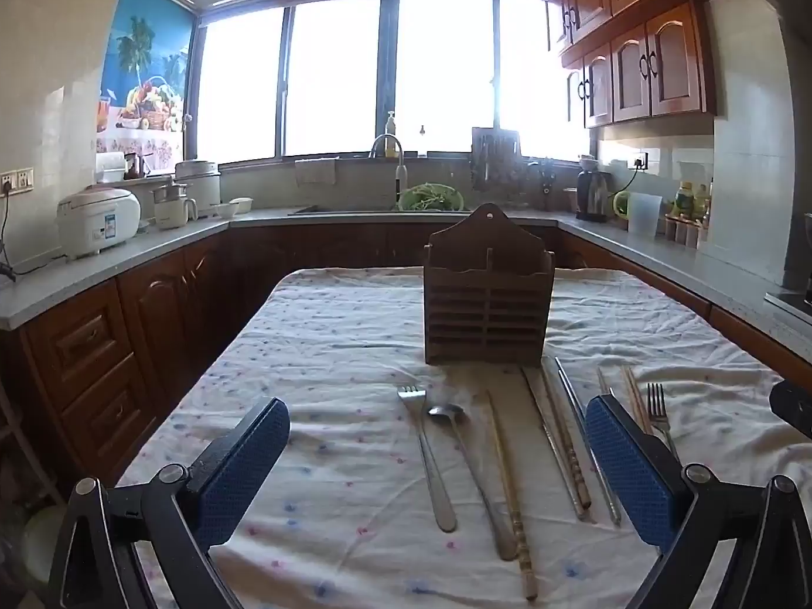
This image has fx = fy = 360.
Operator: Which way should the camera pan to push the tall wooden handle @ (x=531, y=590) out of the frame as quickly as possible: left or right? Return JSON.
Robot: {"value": "left"}
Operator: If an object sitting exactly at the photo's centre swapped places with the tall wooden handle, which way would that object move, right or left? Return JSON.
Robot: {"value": "right"}
